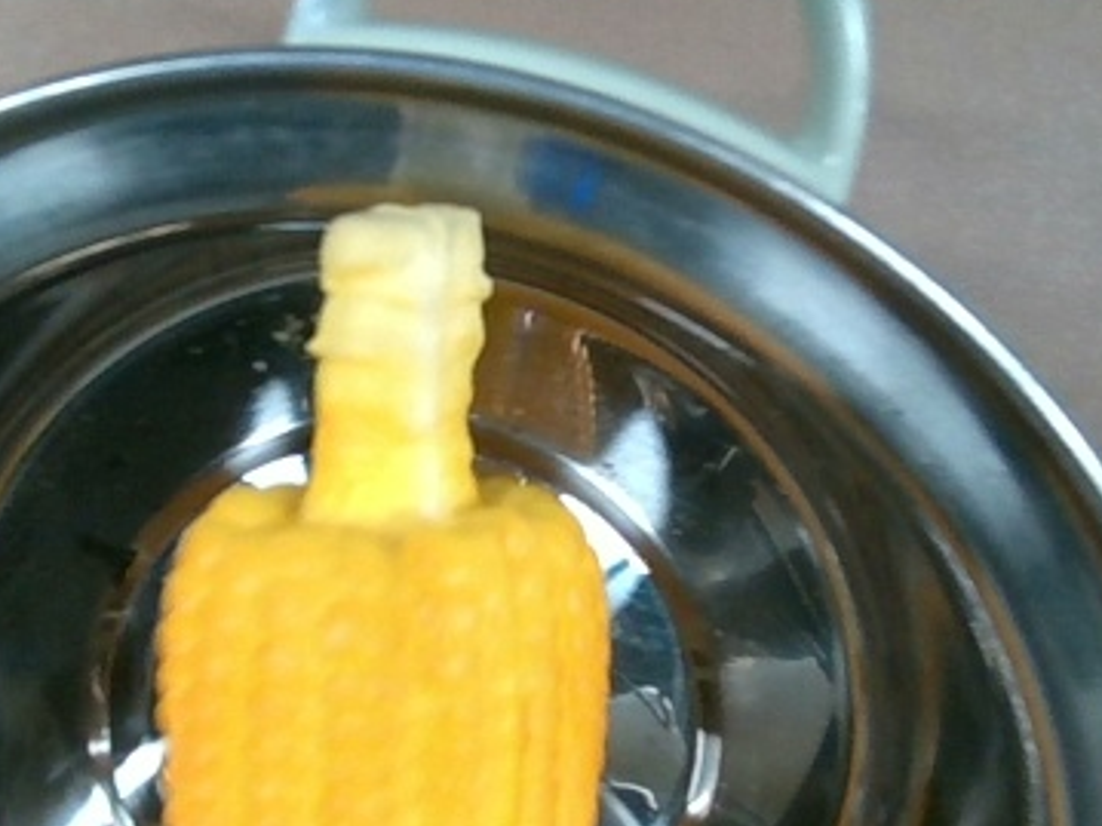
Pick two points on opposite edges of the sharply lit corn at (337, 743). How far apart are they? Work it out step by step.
Real size ≈ 5.3 cm
Edge pixels: (167, 743), (603, 743)
Apparent size = 603 − 167 = 436 px
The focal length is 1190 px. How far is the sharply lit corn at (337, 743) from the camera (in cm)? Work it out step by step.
Depth = focal length × real size ÷ apparent size = 1190 × 5.3 ÷ 436 = 14.5 cm
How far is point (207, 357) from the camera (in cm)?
22.4
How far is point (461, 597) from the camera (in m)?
0.14
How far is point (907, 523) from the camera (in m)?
0.17
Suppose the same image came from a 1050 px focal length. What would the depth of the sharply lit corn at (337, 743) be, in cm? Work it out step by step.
Depth = focal length × real size ÷ apparent size = 1050 × 5.3 ÷ 436 = 12.8 cm
